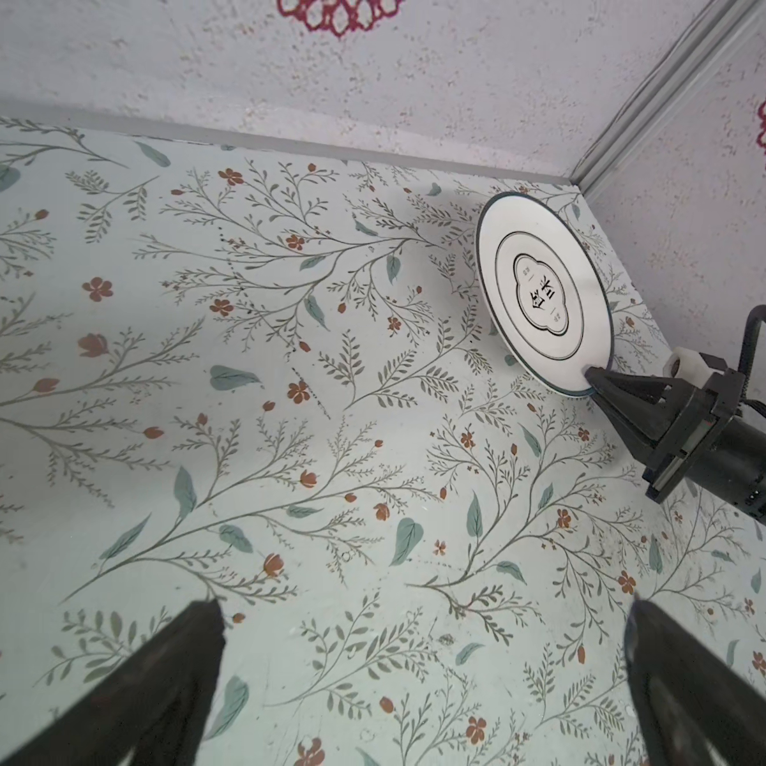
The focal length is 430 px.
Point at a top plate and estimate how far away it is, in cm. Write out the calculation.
Position in the image: (545, 296)
Edge pixels: (501, 194), (587, 394)
Apparent size = √((587 − 501)² + (394 − 194)²) = 218 px
True size ≈ 18.0 cm
Distance = focal length × true size ÷ apparent size = 430 × 18.0 ÷ 218 = 35.5 cm
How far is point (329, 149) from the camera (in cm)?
45.2
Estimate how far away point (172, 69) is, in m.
0.36
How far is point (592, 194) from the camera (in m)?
0.69
